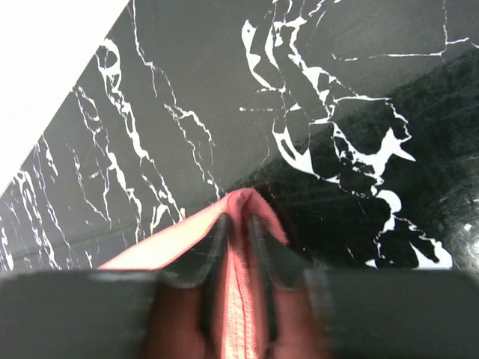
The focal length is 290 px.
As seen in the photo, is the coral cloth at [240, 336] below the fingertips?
yes
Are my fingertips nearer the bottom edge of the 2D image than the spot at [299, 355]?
no
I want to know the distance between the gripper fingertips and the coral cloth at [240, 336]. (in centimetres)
5.9
